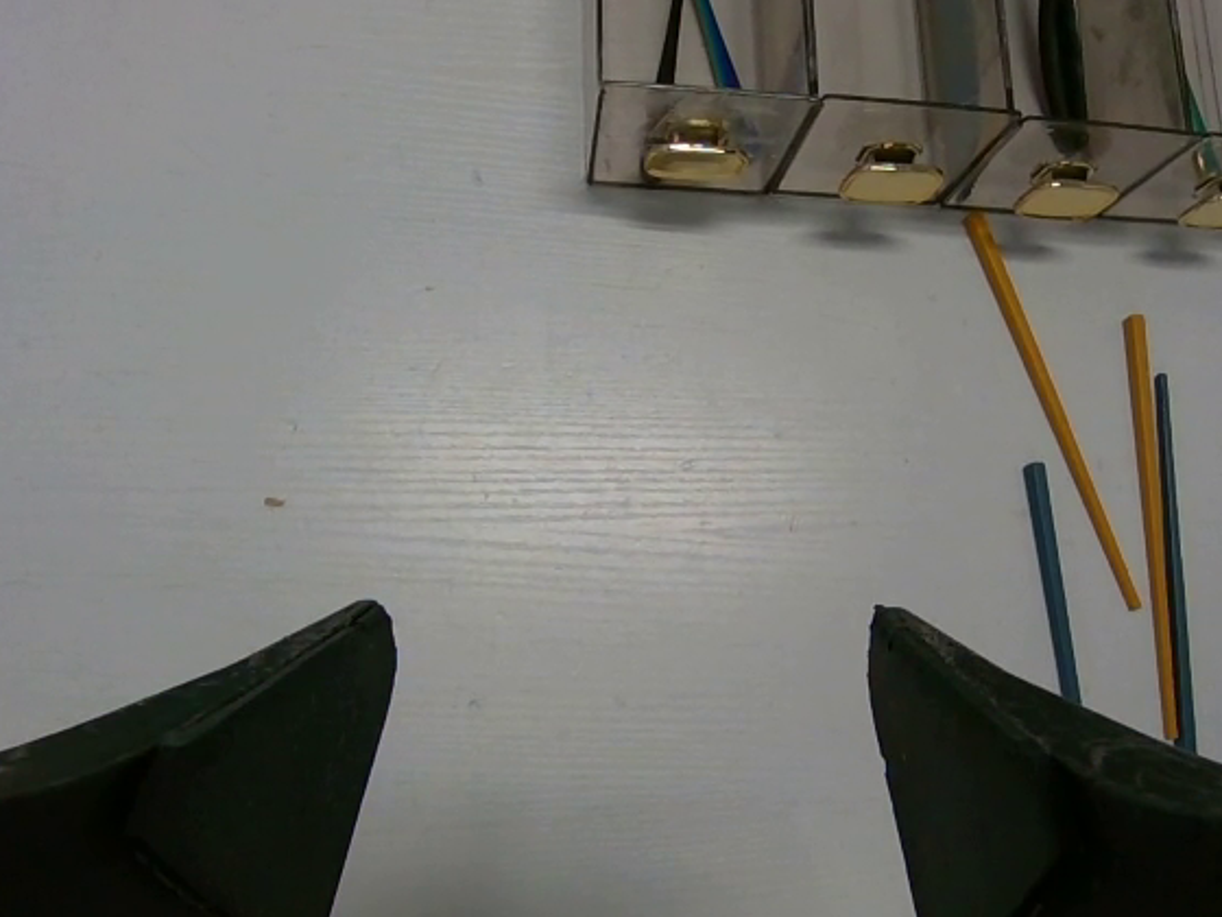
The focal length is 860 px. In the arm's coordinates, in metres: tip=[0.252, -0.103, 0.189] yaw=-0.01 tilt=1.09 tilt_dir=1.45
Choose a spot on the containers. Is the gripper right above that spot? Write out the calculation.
Containers: pixel (815, 140)
Spot straight below the gripper: (549, 661)
Error right in the picture ~ 0.092 m
Error up in the picture ~ 0.198 m
Picture right, in the arm's axes = (cos(yaw), sin(yaw)) = (cos(-0.01), sin(-0.01)) = (1.000, -0.010)
Picture up, in the arm's axes = (-sin(yaw), cos(yaw)) = (0.010, 1.000)
Move = error right * picture right + error up * picture up = 0.092 * (1.000, -0.010) + 0.198 * (0.010, 1.000) = (0.094, 0.197) m
Target = tip + move = (0.252, -0.103) + (0.094, 0.197) = (0.346, 0.094) m
Distance to move = sqrt(0.094**2 + 0.197**2) = 0.218 m
Lined up (within 0.02 m)? 0.218 >= 0.02, so no
